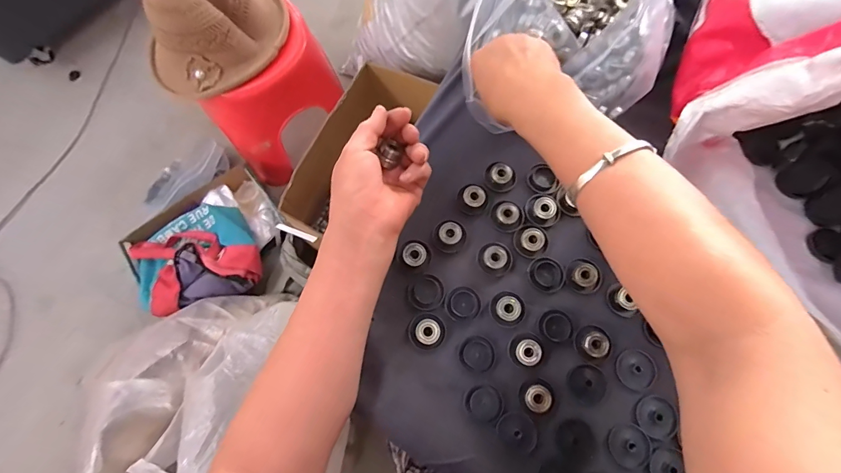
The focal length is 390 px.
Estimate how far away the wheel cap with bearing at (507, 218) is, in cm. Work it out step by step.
Edge pixels: (491, 216), (523, 216)
Real size ~ 3.1 cm
Apparent size = 523 - 491 = 32 px
Distance = focal length * real size / apparent size = 390 * 3.1 / 32 = 37.8 cm
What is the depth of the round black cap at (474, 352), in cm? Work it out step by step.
Edge pixels: (477, 337), (477, 371)
Real size ~ 3.1 cm
Apparent size = 371 - 337 = 34 px
Distance = focal length * real size / apparent size = 390 * 3.1 / 34 = 35.6 cm
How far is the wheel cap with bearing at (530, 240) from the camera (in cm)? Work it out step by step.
Edge pixels: (514, 241), (547, 241)
Real size ~ 3.3 cm
Apparent size = 547 - 514 = 33 px
Distance = focal length * real size / apparent size = 390 * 3.3 / 33 = 39.0 cm
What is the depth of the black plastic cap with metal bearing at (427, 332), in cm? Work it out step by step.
Edge pixels: (408, 331), (445, 331)
Real size ~ 3.3 cm
Apparent size = 445 - 408 = 37 px
Distance = focal length * real size / apparent size = 390 * 3.3 / 37 = 34.8 cm
